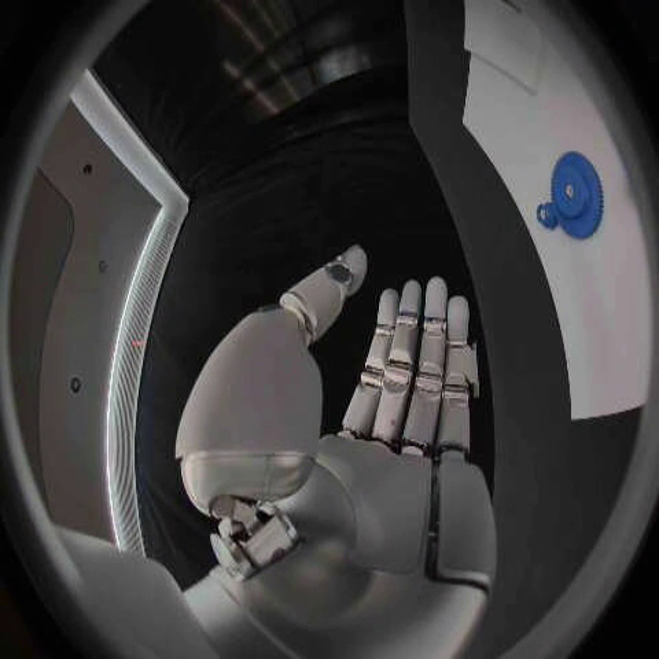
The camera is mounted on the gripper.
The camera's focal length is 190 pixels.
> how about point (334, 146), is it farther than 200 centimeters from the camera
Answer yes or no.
no
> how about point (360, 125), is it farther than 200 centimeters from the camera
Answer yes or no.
no
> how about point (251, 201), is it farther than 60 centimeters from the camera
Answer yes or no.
yes
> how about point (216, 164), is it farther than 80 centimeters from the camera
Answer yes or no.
yes
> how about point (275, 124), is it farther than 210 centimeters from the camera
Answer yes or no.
no
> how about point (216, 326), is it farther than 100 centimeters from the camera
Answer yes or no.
no
